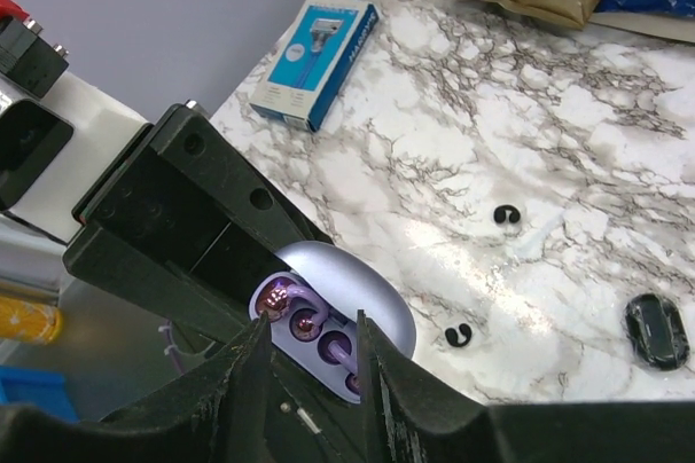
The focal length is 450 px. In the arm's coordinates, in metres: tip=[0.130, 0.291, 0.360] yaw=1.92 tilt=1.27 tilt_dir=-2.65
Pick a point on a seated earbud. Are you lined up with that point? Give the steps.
Seated earbud: at (272, 299)
Spot straight below the gripper: (468, 403)
Error right in the picture ≈ -0.026 m
Error up in the picture ≈ 0.019 m
Picture right, in the arm's axes = (cos(yaw), sin(yaw)) = (cos(1.92), sin(1.92)) = (-0.342, 0.940)
Picture up, in the arm's axes = (-sin(yaw), cos(yaw)) = (-0.940, -0.342)
Move = error right · picture right + error up · picture up = -0.026 · (-0.342, 0.940) + 0.019 · (-0.940, -0.342) = (-0.009, -0.031) m
New position = tip + move = (0.130, 0.291) + (-0.009, -0.031) = (0.121, 0.260) m
Distance to move = √((-0.009)² + (-0.031)²) = 0.032 m
Lined up (within 0.02 m)? 0.032 ≥ 0.02, so no
